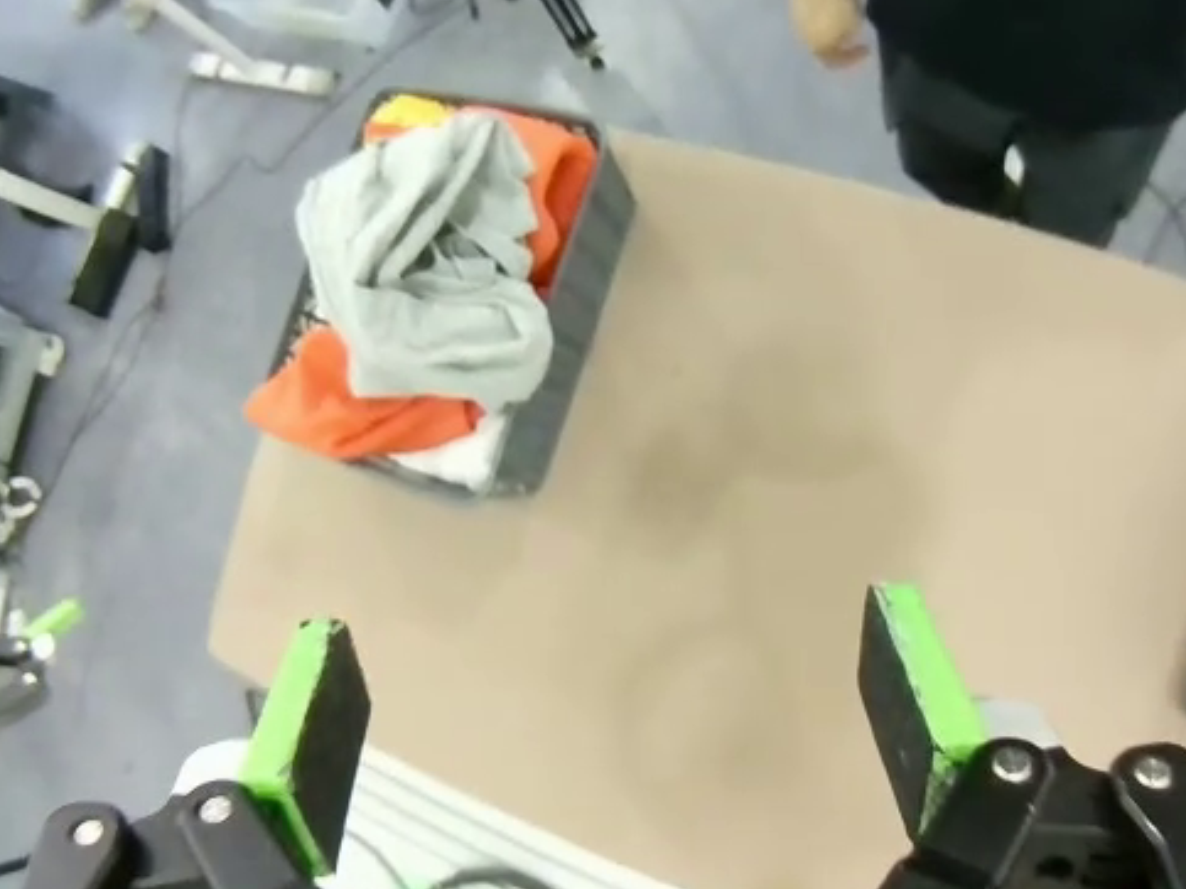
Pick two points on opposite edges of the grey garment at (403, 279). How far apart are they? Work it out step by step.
Real size ≈ 14.9 cm
Edge pixels: (317, 303), (526, 247)
Size in pixels = √((526 - 317)² + (303 - 247)²) = 216 px
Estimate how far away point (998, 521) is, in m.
0.645
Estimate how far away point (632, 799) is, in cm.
68.2
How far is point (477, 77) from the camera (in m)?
1.836
